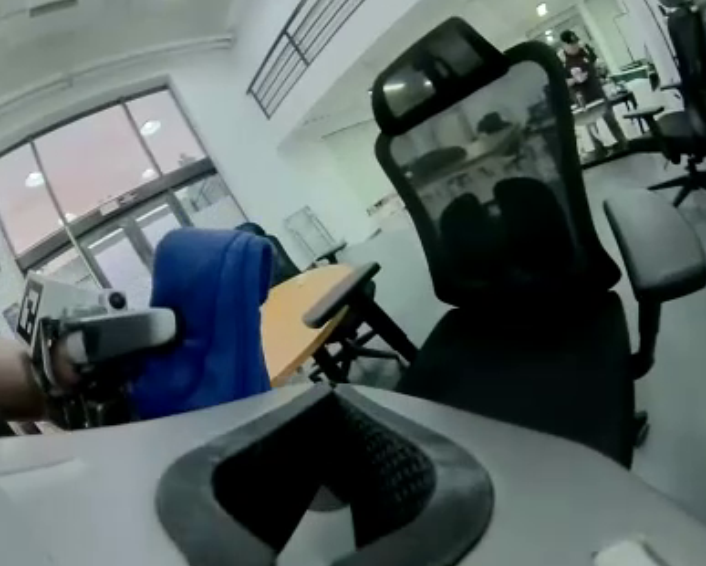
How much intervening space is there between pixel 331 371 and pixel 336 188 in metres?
5.00

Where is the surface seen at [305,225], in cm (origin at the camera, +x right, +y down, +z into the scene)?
(-90.0, -108.6, 507.1)

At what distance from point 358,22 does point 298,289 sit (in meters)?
3.51

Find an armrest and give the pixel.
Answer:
[655, 247]

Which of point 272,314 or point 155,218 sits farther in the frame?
point 155,218

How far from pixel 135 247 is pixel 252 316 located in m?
4.75

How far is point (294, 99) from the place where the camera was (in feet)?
12.87

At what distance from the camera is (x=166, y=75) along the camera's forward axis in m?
3.46

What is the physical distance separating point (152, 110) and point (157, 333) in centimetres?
573.4

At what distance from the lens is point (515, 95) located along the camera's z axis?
455 mm

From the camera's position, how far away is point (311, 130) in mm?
5200

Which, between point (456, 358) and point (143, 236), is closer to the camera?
point (456, 358)

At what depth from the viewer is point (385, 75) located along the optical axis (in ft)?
1.93

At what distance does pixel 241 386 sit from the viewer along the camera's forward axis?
0.14 meters

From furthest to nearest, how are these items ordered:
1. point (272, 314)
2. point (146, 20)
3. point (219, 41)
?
point (219, 41), point (146, 20), point (272, 314)

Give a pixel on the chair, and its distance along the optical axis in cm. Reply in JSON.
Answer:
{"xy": [520, 285], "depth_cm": 63.2}

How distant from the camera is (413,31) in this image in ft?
9.08

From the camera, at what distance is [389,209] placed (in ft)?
20.97

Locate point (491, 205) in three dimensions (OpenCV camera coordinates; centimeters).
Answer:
(33.1, -17.7, 60.0)
